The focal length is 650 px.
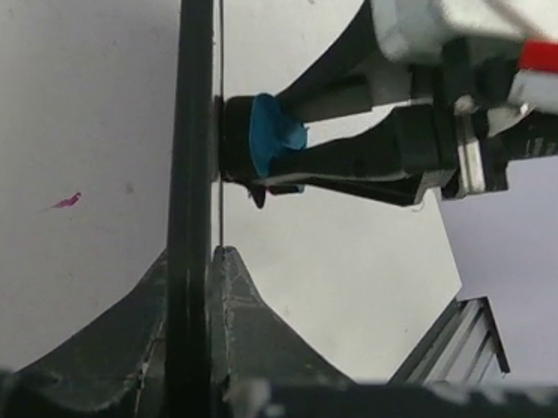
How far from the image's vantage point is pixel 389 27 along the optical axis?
0.561 ft

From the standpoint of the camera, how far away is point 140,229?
31.3 centimetres

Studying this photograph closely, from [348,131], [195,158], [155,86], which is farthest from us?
[348,131]

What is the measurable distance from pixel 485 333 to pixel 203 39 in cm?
71.6

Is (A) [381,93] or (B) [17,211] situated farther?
(A) [381,93]

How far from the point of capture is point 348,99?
277 mm

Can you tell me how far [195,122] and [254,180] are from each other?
6.91 inches

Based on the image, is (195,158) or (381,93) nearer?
(195,158)

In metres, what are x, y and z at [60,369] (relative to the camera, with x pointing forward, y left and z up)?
(0.078, 0.027, -0.020)

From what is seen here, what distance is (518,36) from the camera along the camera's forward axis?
162 mm

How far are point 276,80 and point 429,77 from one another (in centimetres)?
27.0

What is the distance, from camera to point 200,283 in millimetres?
100

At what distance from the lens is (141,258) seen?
310mm

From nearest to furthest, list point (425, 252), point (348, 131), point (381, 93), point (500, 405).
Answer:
point (500, 405) < point (381, 93) < point (348, 131) < point (425, 252)

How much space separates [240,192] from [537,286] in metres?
0.478

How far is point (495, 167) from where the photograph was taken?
0.723 ft

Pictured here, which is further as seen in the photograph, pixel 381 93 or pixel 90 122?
pixel 90 122

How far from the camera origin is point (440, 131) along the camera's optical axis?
0.213 metres

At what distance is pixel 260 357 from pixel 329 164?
0.190m

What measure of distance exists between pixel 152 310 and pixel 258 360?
0.024m

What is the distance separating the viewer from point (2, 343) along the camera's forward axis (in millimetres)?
234

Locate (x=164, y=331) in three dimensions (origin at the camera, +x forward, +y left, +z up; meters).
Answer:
(0.093, 0.017, -0.018)

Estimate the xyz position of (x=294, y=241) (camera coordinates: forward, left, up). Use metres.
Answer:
(0.441, -0.010, -0.022)
